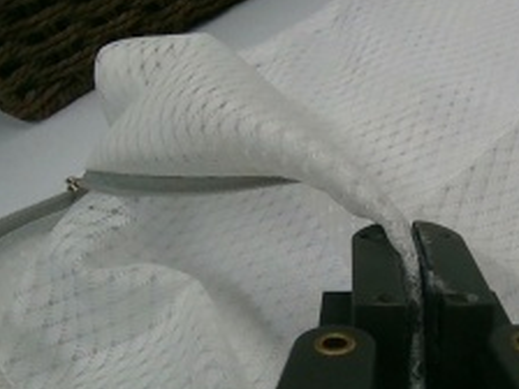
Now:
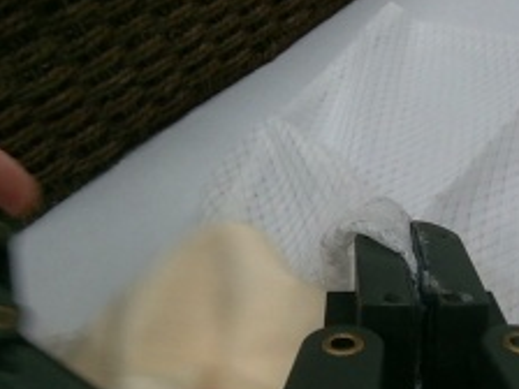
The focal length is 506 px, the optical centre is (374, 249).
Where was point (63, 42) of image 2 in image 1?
out of view
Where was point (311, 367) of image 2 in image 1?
on the gripper
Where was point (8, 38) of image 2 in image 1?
out of view
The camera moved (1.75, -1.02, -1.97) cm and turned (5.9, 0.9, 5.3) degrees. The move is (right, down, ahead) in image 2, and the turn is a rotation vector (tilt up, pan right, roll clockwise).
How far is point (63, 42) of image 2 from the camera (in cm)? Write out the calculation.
In image 1: out of view, so can't triangulate
Depth by eye ≈ 24.6 cm
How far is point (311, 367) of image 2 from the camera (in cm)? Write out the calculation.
In image 1: it moves with the camera, so can't triangulate
Depth by eye ≈ 6.7 cm
